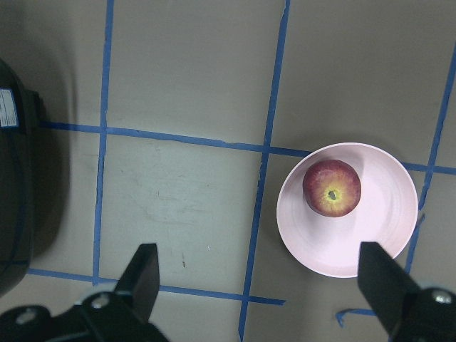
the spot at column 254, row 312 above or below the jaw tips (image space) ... below
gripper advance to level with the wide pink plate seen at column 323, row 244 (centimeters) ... 32.3
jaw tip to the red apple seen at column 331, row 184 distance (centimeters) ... 28.6
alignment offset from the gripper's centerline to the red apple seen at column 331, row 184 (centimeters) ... right 10.6, down 3.5
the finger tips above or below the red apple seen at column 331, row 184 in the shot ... below
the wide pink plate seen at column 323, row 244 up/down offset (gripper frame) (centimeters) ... down 14.2
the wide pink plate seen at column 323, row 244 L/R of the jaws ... right
